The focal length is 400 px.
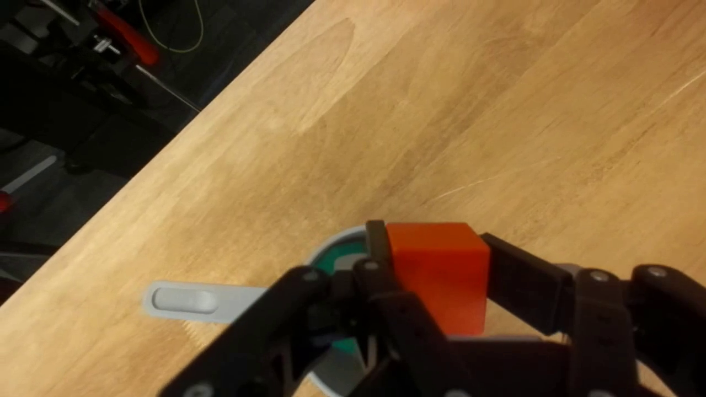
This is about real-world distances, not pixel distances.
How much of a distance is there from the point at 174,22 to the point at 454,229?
4.312ft

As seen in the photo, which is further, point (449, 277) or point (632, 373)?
point (449, 277)

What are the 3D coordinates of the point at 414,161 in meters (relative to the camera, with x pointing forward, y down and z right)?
(0.259, -0.025, 0.038)

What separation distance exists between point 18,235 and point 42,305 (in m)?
1.204

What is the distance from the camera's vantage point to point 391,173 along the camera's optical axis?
26.0 centimetres

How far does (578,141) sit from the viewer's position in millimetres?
242

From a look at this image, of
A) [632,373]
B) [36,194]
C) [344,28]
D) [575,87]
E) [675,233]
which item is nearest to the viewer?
[632,373]

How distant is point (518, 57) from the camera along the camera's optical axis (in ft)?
0.848

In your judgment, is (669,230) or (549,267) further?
(669,230)

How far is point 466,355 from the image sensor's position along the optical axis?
8.9cm

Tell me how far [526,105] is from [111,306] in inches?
12.10

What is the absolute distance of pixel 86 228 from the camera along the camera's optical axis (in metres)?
0.297

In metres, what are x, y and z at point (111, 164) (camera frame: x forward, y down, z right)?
(0.523, -0.047, -0.315)

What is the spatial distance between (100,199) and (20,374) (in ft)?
3.397

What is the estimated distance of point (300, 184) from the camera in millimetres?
271

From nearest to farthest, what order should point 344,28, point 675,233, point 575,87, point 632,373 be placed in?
1. point 632,373
2. point 675,233
3. point 575,87
4. point 344,28

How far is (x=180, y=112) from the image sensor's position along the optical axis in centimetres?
116.8

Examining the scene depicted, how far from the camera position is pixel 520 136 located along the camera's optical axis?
24.9 centimetres

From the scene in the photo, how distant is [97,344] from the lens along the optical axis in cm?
27.8

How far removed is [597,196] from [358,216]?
0.141m

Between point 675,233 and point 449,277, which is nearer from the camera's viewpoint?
point 449,277

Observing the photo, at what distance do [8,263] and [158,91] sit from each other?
65.9 cm

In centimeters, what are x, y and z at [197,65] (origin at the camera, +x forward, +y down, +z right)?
(117.2, -39.1, -45.5)
